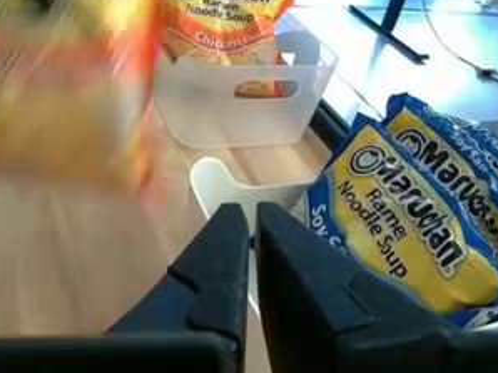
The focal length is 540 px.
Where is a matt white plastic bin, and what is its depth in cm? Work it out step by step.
Position in the image: (214, 119)
Endpoints: (162, 115), (329, 76)
Span in the image = sqrt((329 - 162)^2 + (115 - 76)^2) = 171 px
Actual span ≈ 14.3 cm
Distance from the camera = focal length * actual span / span in the image = 540 * 14.3 / 171 = 45.2 cm
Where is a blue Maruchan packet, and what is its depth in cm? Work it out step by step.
Position in the image: (378, 206)
Endpoints: (331, 163), (490, 318)
Span in the image = sqrt((490 - 331)^2 + (318 - 163)^2) = 222 px
Actual span ≈ 11.4 cm
Distance from the camera = focal length * actual span / span in the image = 540 * 11.4 / 222 = 27.7 cm
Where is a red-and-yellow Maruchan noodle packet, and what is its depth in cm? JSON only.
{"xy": [221, 12], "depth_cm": 49.3}
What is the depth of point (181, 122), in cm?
44.7
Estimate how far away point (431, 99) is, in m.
2.64
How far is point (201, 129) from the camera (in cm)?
44.6
